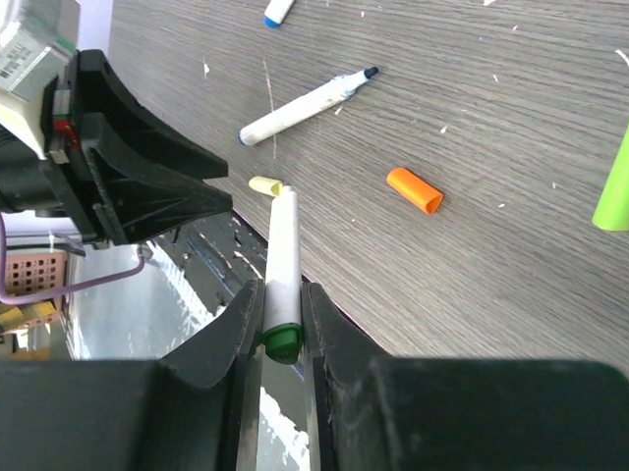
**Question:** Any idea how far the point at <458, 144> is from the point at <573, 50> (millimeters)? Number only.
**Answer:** 59

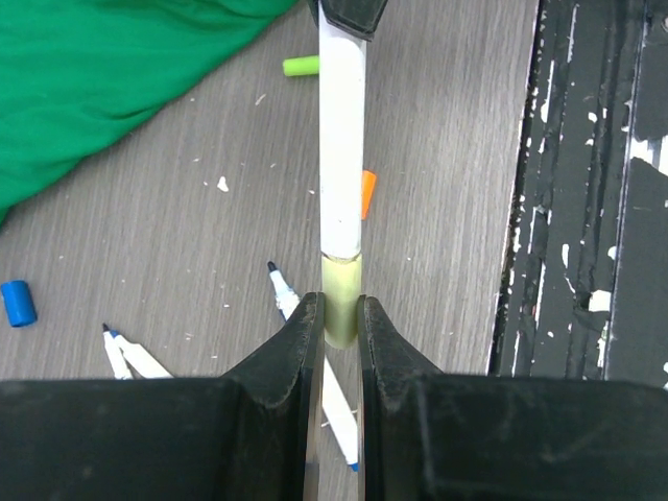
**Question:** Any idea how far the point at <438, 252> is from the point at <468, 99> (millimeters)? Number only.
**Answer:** 101

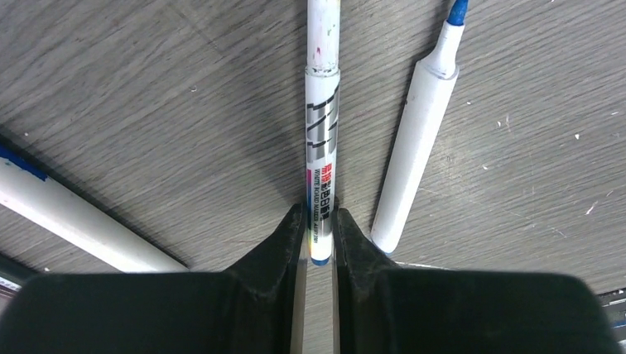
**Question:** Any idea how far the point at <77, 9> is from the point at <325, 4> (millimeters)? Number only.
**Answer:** 62

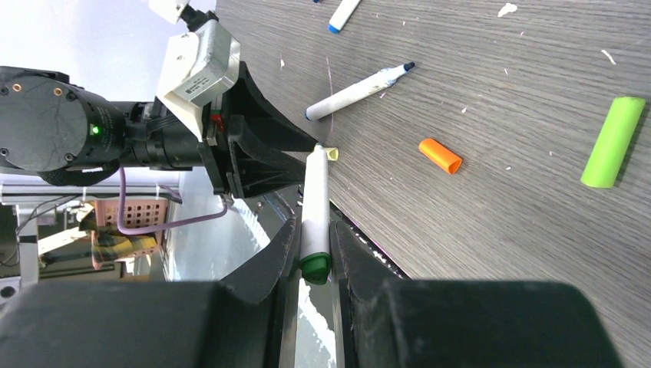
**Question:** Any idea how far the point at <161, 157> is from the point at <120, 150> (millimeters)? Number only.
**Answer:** 34

